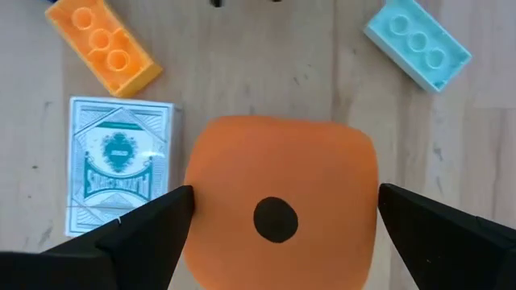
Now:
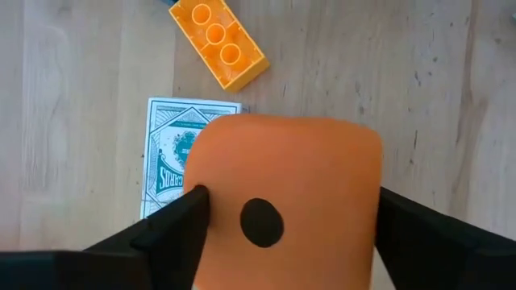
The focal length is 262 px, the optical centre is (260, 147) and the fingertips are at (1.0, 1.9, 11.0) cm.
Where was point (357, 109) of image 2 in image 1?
[249, 109]
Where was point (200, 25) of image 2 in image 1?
[83, 30]
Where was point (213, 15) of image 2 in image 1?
[96, 20]
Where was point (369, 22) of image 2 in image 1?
[252, 34]
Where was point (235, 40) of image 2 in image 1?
[123, 46]
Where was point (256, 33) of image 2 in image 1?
[144, 40]
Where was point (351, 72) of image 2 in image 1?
[240, 76]
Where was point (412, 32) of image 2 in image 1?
[290, 42]
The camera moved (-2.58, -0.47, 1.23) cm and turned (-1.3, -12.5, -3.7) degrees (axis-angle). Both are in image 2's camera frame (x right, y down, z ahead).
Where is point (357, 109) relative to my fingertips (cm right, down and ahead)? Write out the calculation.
In image 1: (249, 109)
Lens distortion: small
With the camera's turn undone = (249, 109) rotated by (1.3, 12.5, 3.7) degrees = (309, 103)
Shift in x = 309 - 357 = -48 px
Pixels from centre = 309 - 260 = 49 px
Depth = (focal length · move right - pixels from centre · move ahead) / shift = (262 · (-2.58) - 49 · 1.23) / (-48) = (-675.96 - 60.27) / (-48) = -736.23 / (-48) = 15.3 cm
Right of the camera = (x - centre x) · depth / focal length = (357 - 260) · 15.3 / 262 = 5.7 cm
Down from the camera = (y - centre y) · depth / focal length = (109 - 147) · 15.3 / 262 = -2.2 cm
Offset = (right, down, depth) - fingertips = (5.7, -2.2, 15.3) - (1.0, 1.9, 11.0) = (4.7, -4.1, 4.3) cm
Would the fingertips close on that exact spot? no
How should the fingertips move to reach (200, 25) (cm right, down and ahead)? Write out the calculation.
In image 1: (83, 30)
Lens distortion: small
With the camera's turn undone = (83, 30) rotated by (1.3, 12.5, 3.7) degrees = (162, 27)
Shift in x = 162 - 200 = -38 px
Pixels from centre = 162 - 260 = -98 px
Depth = (focal length · move right - pixels from centre · move ahead) / shift = (262 · (-2.58) - (-98) · 1.23) / (-38) = (-675.96 - (-120.54)) / (-38) = -555.42 / (-38) = 14.6 cm
Right of the camera = (x - centre x) · depth / focal length = (200 - 260) · 14.6 / 262 = -3.3 cm
Down from the camera = (y - centre y) · depth / focal length = (25 - 147) · 14.6 / 262 = -6.8 cm
Offset = (right, down, depth) - fingertips = (-3.3, -6.8, 14.6) - (1.0, 1.9, 11.0) = (-4.3, -8.7, 3.6) cm
Would the fingertips close on that exact spot? no
